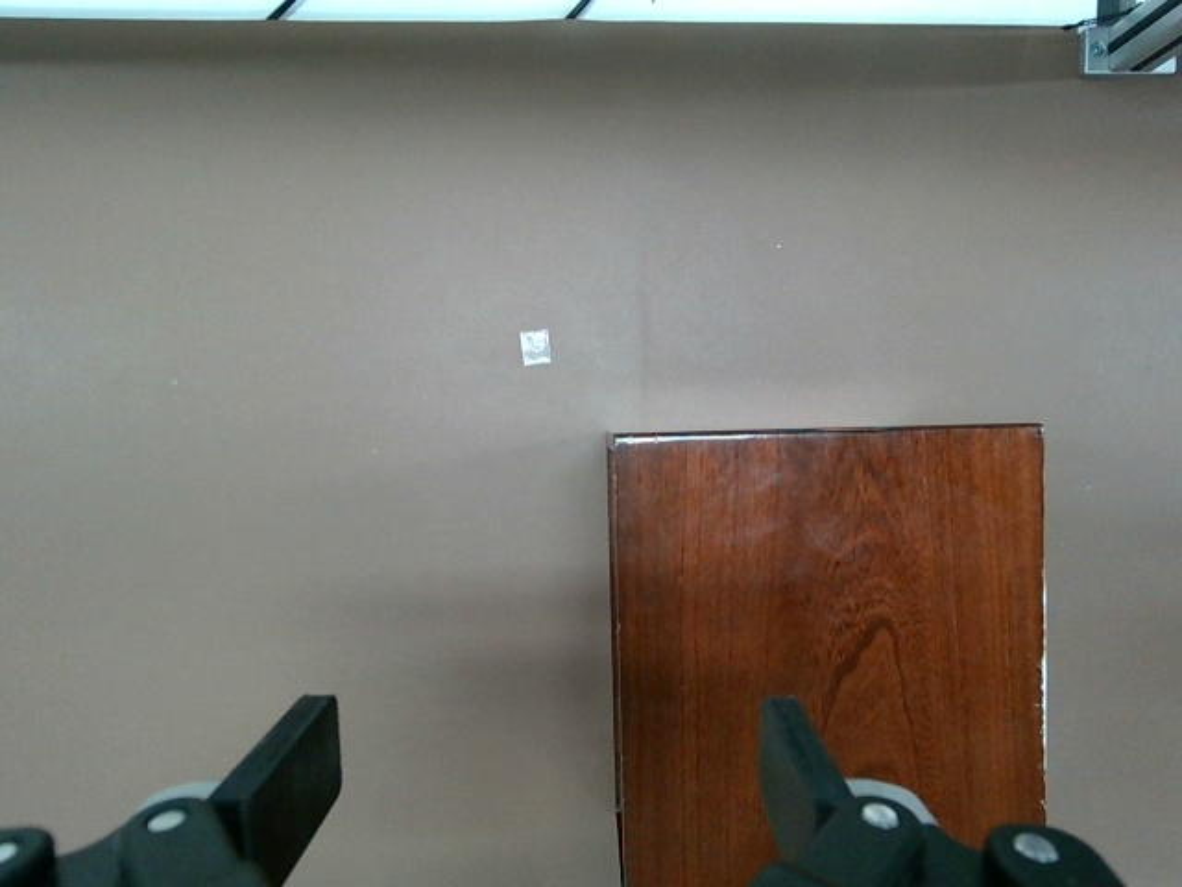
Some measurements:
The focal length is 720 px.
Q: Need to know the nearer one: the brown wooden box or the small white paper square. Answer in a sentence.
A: Of the brown wooden box and the small white paper square, nearest the camera position is the brown wooden box.
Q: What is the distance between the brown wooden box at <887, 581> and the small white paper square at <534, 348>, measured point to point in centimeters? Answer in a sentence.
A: The brown wooden box at <887, 581> and the small white paper square at <534, 348> are 34.6 centimeters apart.
